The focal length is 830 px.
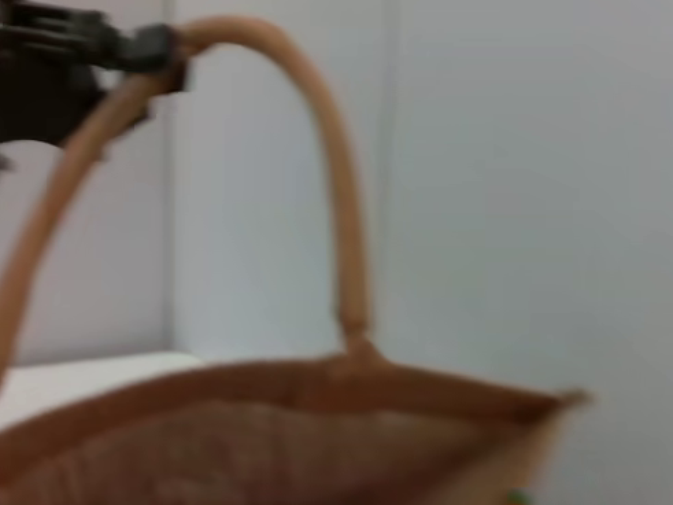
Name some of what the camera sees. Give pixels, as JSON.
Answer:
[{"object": "handbag", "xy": [226, 489]}]

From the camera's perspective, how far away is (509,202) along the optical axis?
56.2 cm

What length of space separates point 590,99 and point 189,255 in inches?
25.45

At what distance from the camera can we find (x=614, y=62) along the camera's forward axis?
0.487 metres

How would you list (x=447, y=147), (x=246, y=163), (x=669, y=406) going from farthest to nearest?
(x=246, y=163), (x=447, y=147), (x=669, y=406)

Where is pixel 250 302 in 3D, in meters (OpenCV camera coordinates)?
(-0.096, 0.056, 0.917)

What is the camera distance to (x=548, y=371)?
21.32 inches

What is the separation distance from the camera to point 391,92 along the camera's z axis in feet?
2.199

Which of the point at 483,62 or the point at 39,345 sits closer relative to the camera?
the point at 483,62

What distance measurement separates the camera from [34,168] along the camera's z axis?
0.971m

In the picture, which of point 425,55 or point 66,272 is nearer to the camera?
point 425,55

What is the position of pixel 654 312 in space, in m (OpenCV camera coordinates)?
(0.178, 0.034, 0.472)

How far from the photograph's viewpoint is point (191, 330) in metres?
1.053

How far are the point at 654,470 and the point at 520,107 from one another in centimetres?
23.8

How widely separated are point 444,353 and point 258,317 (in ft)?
1.054

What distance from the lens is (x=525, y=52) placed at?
1.786 ft

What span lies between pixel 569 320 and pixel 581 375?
0.113 ft

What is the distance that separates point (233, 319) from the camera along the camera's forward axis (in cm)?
95.5
